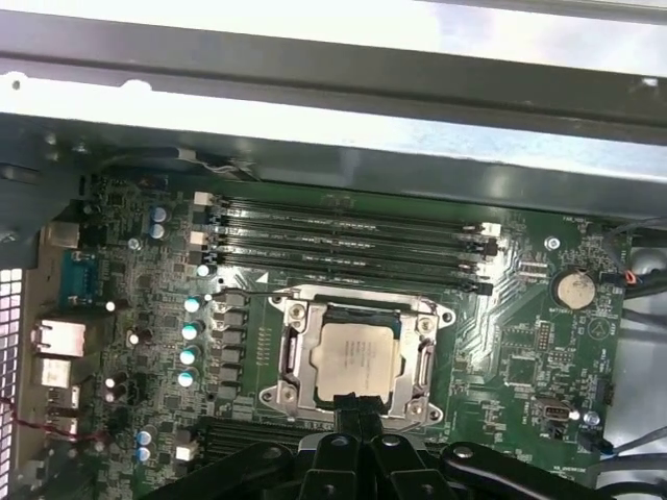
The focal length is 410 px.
Q1. what is the distance from camera to pixel <224, 211> minus the distance to pixel <477, 84>
Report lengths in centimeters. Answer in a sentence.
A1. My estimate is 15.0 centimeters.

Q2. Estimate the distance that separates pixel <224, 211> and pixel <15, 299>. Report lengths in centimeters. Tell me briefly.
A2. Roughly 10.7 centimeters.

Q3. Which is at a greater distance from the camera, pixel <181, 324> or pixel <59, 44>? Answer in a sentence.
A3. The more distant is pixel <181, 324>.

Q4. Estimate depth: pixel <147, 189>. Report lengths in centimeters. Answer in a sentence.
A4. Its depth is about 23.2 centimeters.

Q5. Straight-line distance, pixel <181, 324> to pixel <59, 44>? Report lengths in centimeters. Tell me briefly.
A5. Close to 18.0 centimeters.

Q6. Judging from the image, how far is pixel <147, 189> from pixel <280, 223>? Report lengths in centimeters. Tell me briefly.
A6. Roughly 7.8 centimeters in a straight line.

Q7. Could you check if pixel <280, 223> is closer to the camera than 60 centimeters? Yes or no?
A7. yes

Q8. pixel <15, 299> further than 40 centimeters from cam
Yes or no?
A8. no

